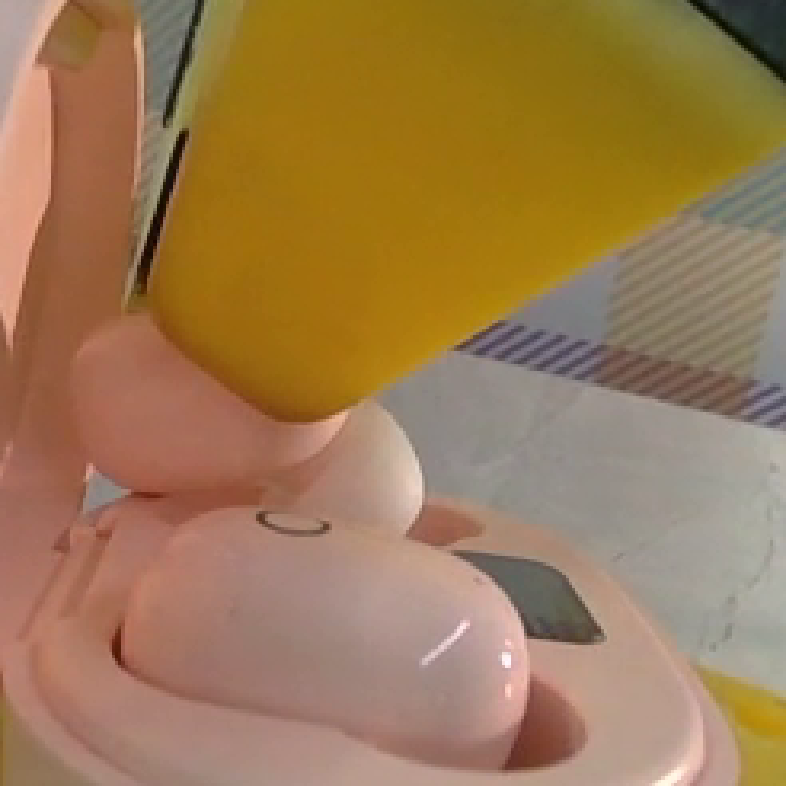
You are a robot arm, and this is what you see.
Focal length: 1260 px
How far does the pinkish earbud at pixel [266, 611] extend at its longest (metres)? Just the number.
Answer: 0.022
